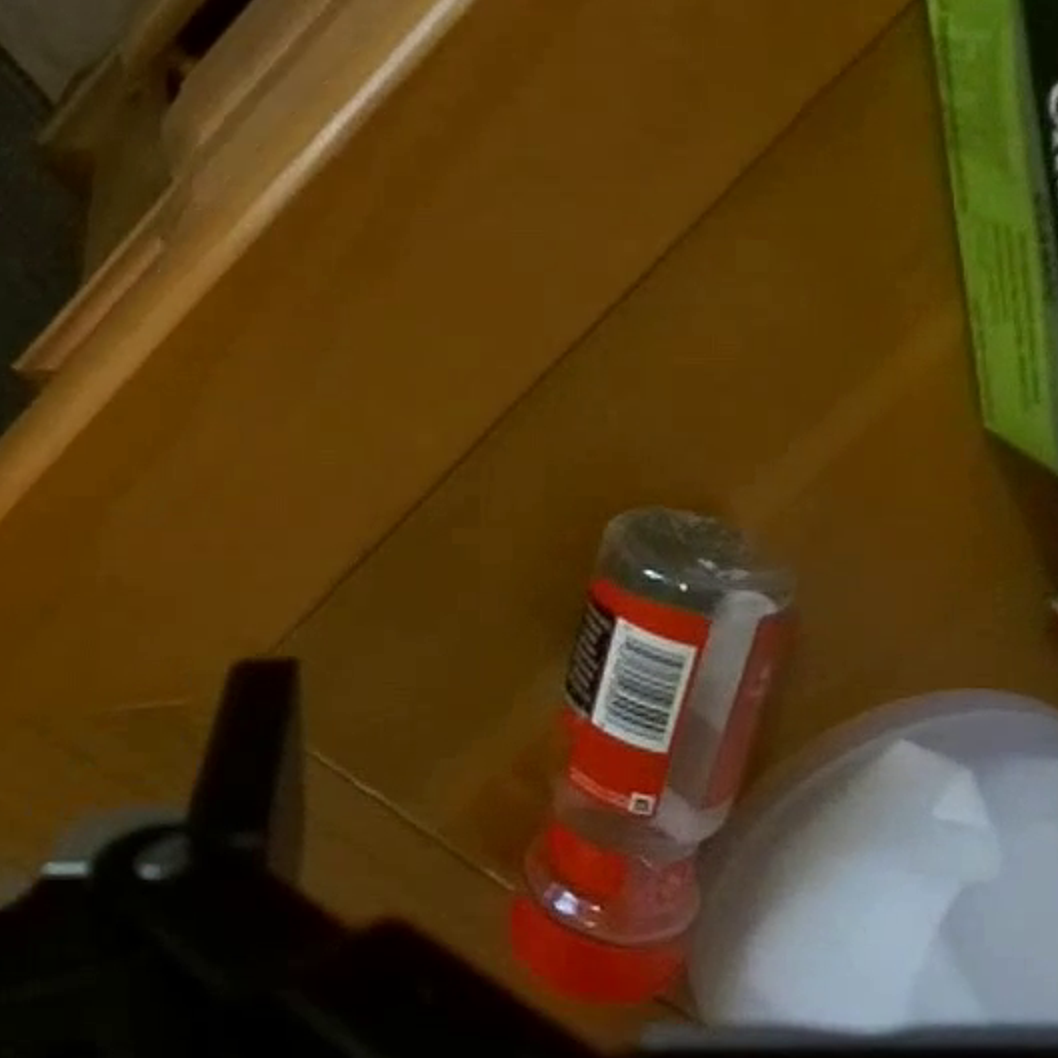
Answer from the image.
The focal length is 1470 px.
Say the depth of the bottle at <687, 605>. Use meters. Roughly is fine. The depth is 0.36 m.
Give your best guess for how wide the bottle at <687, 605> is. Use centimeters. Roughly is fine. About 5 cm, judging by the image.
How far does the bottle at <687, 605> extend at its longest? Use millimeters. Approximately 144 mm.
